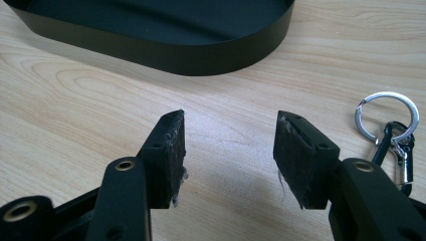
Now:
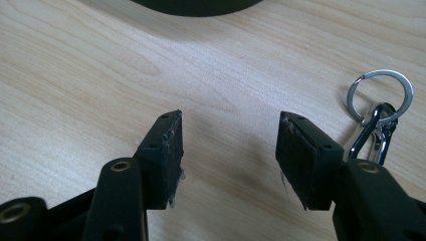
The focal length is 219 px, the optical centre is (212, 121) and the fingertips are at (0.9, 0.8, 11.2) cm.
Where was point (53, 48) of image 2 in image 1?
[102, 109]
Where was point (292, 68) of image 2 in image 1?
[299, 104]
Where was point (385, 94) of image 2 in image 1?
[394, 117]
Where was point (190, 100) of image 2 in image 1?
[209, 137]
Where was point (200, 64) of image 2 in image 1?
[217, 109]
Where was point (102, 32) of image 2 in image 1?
[140, 94]
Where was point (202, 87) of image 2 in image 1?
[220, 126]
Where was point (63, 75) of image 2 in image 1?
[108, 128]
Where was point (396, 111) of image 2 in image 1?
[408, 128]
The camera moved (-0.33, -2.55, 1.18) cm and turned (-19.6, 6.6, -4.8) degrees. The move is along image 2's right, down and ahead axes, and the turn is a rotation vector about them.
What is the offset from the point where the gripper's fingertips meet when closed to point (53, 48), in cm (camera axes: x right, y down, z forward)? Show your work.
Same point in image 1: (102, 109)
Lens distortion: small
Without the rotation = (102, 109) rotated by (19.6, -6.6, 4.8) degrees = (61, 13)
Disparity in y = 13 - 48 = -35 px
Pixels from centre = 13 - 121 = -108 px
Depth = (focal length * move down - pixels from centre * move ahead) / disparity = (219 * (-2.55) - (-108) * 1.18) / (-35) = (-558.45 - (-127.44)) / (-35) = -431.01 / (-35) = 12.3 cm
Right of the camera = (x - centre x) * depth / focal length = (53 - 212) * 12.3 / 219 = -8.9 cm
Down from the camera = (y - centre y) * depth / focal length = (48 - 121) * 12.3 / 219 = -4.1 cm
From the fingertips = (right, down, depth) - fingertips = (-8.9, -4.1, 12.3) - (0.9, 0.8, 11.2) = (-9.8, -4.9, 1.1) cm
Is that point where the fingertips would close? no
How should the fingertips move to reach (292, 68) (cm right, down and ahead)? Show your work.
Same point in image 1: (299, 104)
Lens distortion: small
Without the rotation = (299, 104) rotated by (19.6, -6.6, 4.8) degrees = (281, 33)
Disparity in y = 33 - 68 = -35 px
Pixels from centre = 33 - 121 = -88 px
Depth = (focal length * move down - pixels from centre * move ahead) / disparity = (219 * (-2.55) - (-88) * 1.18) / (-35) = (-558.45 - (-103.84)) / (-35) = -454.61 / (-35) = 13.0 cm
Right of the camera = (x - centre x) * depth / focal length = (292 - 212) * 13.0 / 219 = 4.7 cm
Down from the camera = (y - centre y) * depth / focal length = (68 - 121) * 13.0 / 219 = -3.1 cm
From the fingertips = (right, down, depth) - fingertips = (4.7, -3.1, 13.0) - (0.9, 0.8, 11.2) = (3.8, -3.9, 1.8) cm
Is that point where the fingertips would close? no
